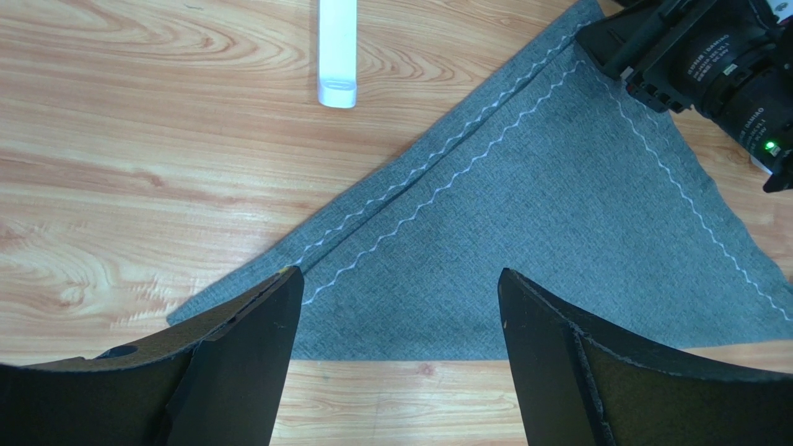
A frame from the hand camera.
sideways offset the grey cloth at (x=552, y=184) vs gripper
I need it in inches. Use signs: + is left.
-5.7

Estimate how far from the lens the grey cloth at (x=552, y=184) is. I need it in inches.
15.3

